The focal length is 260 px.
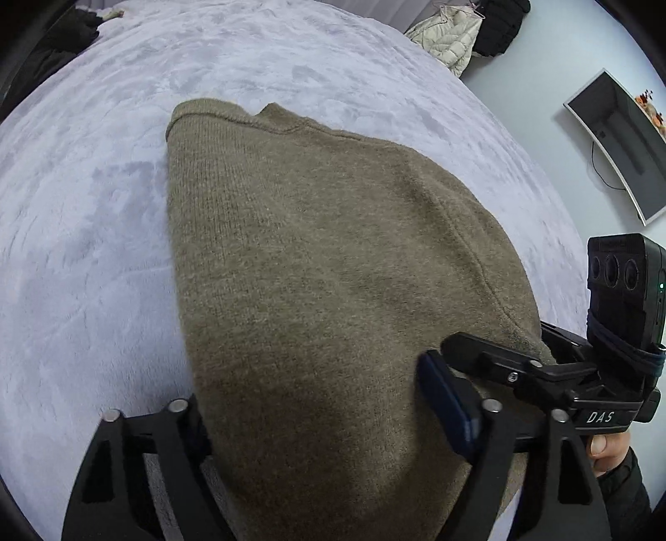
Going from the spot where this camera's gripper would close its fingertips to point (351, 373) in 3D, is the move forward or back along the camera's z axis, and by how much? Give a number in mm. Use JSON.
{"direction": "back", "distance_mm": 45}

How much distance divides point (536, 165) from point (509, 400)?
0.651m

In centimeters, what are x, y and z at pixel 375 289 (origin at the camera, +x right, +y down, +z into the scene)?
(1.7, 0.2, 11.1)

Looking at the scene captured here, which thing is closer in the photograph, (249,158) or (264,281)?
(264,281)

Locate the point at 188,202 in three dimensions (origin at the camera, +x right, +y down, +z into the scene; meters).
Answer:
(-0.061, -0.034, 0.090)

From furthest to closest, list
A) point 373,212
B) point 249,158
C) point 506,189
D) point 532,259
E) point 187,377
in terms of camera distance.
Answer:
point 506,189 → point 532,259 → point 373,212 → point 249,158 → point 187,377

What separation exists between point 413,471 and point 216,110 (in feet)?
0.705

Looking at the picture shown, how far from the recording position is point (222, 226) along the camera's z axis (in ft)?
0.292

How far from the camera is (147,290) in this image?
0.097 metres

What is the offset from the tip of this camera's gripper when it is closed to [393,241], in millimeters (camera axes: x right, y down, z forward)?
(31, -57, 0)

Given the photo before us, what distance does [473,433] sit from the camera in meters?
0.062

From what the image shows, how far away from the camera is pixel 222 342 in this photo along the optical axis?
7.5cm

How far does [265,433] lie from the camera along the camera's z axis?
0.230 feet

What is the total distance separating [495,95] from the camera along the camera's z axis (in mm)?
1064

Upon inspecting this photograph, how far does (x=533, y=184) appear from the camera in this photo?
38.0 cm

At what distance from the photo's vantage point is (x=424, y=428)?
0.311 feet

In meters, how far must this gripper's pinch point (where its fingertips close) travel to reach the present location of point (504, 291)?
0.107

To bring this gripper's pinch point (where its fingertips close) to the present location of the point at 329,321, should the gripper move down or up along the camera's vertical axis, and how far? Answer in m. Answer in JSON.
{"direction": "up", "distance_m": 0.021}

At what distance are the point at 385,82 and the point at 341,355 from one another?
14.15 inches

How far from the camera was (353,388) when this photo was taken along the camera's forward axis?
0.084 m

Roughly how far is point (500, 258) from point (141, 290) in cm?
20.6

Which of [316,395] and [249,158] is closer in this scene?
[316,395]

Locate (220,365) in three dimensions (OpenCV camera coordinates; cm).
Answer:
(-3.6, 2.6, 7.3)

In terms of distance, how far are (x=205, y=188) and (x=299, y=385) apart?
8.6 centimetres

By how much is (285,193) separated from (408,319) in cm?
8.4

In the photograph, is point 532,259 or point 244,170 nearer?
point 244,170

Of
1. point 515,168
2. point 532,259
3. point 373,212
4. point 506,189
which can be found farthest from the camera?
point 515,168
